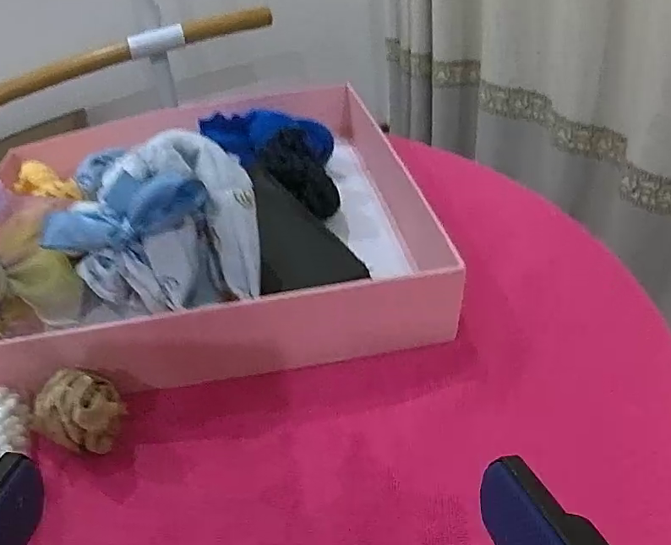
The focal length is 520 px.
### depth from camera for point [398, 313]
227 millimeters

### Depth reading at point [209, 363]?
225 millimeters

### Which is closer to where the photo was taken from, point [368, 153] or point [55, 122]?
point [368, 153]

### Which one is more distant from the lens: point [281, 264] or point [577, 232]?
point [577, 232]

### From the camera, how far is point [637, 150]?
862 millimeters

